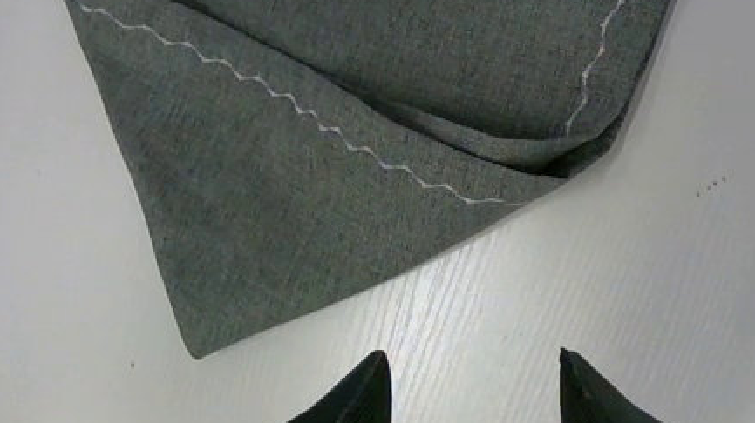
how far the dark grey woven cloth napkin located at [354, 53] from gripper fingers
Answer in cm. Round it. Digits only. 24
